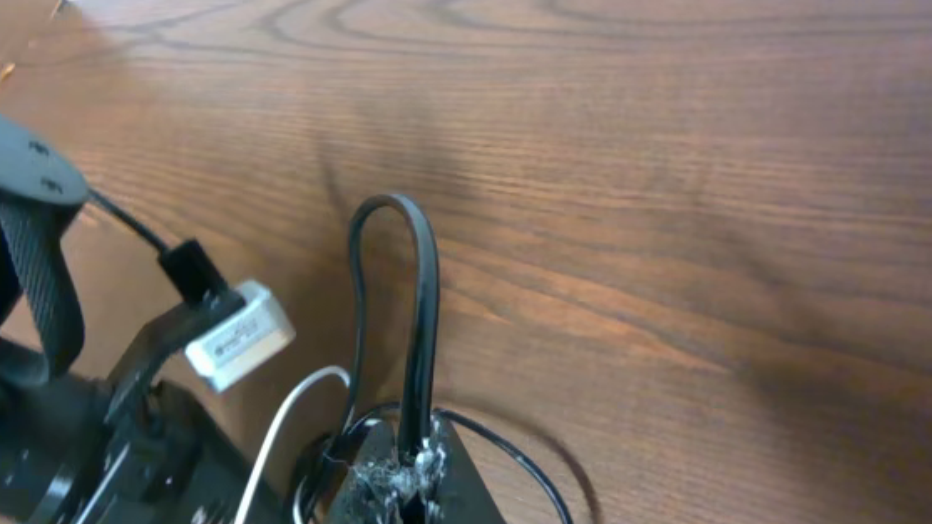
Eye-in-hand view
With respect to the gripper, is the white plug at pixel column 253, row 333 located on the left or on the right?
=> left
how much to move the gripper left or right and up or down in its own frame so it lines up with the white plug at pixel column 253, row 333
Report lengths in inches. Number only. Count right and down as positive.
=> [-2.4, 1.7]
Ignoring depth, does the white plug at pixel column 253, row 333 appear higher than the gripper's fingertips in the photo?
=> yes
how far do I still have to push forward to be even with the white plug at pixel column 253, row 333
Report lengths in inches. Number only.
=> 4.8
